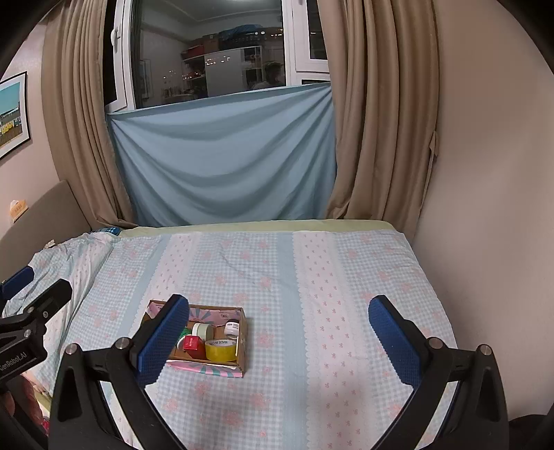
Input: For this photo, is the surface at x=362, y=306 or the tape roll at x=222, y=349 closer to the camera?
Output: tape roll at x=222, y=349
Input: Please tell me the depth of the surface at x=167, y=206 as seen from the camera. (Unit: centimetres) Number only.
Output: 114.1
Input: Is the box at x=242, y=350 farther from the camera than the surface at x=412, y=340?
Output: Yes
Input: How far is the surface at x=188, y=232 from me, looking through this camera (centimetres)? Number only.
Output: 92.4
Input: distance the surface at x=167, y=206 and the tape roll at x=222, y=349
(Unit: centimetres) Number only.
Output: 97.2
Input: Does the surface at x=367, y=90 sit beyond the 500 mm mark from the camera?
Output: Yes
